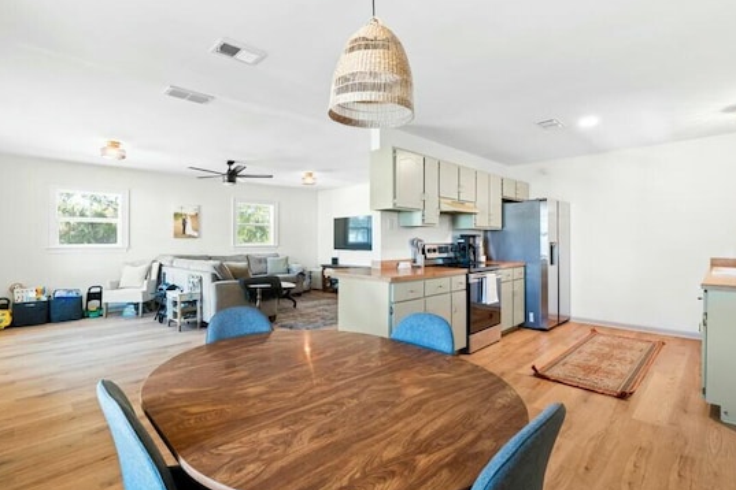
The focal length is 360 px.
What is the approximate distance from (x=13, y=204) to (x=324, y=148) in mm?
4712

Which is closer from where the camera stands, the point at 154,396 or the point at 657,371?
the point at 154,396

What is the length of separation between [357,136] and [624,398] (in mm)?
3656

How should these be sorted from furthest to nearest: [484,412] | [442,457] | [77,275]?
[77,275] > [484,412] > [442,457]

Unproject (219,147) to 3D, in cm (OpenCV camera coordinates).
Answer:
(-199, -132, 480)

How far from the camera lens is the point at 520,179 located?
5.88 metres

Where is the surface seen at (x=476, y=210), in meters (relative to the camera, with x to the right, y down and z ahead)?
(1.33, -0.44, 4.56)

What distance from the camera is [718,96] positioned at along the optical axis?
10.4 feet

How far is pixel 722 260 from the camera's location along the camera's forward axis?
4.25 m

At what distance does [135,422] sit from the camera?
0.86 metres

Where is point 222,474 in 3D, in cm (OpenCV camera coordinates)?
(-32, 50, 79)

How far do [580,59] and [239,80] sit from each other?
97.3 inches

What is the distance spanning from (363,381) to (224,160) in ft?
16.9

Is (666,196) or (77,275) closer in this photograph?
(666,196)

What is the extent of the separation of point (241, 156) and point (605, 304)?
18.4ft

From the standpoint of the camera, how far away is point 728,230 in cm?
434

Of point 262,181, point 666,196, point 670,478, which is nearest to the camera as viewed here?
point 670,478

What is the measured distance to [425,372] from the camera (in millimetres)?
1410

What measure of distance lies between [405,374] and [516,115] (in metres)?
3.09

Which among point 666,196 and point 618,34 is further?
point 666,196

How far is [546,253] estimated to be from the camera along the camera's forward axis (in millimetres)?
4782

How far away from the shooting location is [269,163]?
19.3 feet

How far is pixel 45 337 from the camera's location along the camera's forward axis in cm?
449
